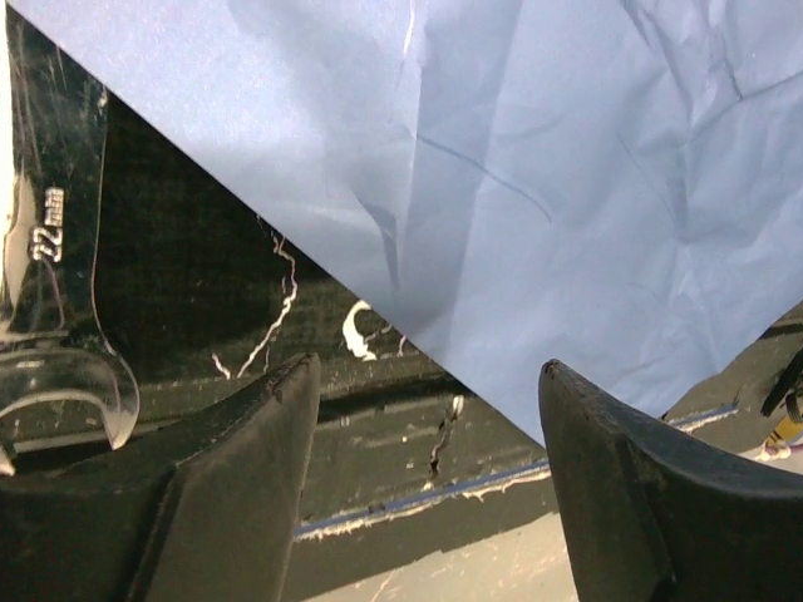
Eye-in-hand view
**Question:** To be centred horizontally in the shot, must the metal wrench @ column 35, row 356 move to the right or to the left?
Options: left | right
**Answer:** right

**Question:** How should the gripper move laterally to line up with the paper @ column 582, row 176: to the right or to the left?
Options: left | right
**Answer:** right

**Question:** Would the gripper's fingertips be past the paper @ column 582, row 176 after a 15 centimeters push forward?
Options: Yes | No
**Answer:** Yes

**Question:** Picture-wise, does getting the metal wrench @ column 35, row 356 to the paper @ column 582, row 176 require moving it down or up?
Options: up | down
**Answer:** up

